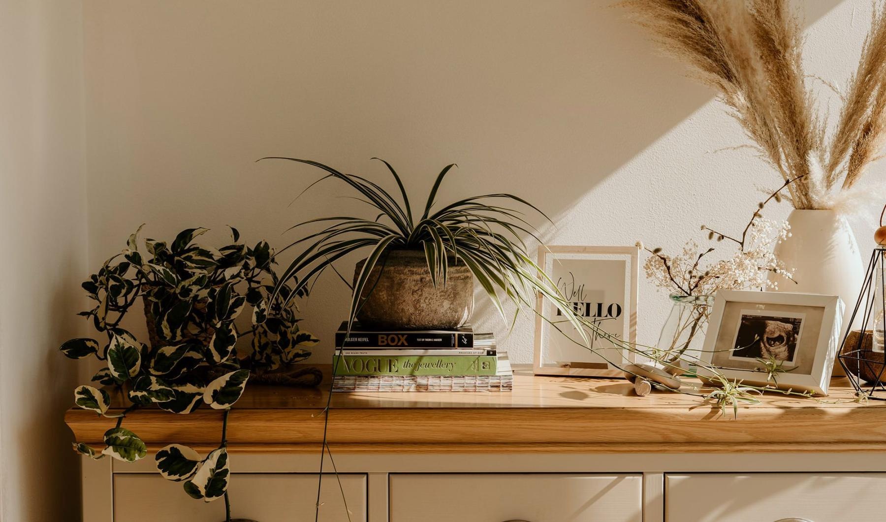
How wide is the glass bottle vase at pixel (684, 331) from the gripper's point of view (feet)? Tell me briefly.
Probably around 0.3ft.
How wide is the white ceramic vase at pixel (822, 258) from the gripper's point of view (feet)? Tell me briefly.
Probably around 0.6ft.
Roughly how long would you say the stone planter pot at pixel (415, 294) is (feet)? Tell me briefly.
Maybe 0.7ft.
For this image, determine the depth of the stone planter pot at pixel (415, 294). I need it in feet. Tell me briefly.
That's 5.3ft.
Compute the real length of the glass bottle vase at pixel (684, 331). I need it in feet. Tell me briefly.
0.5ft.
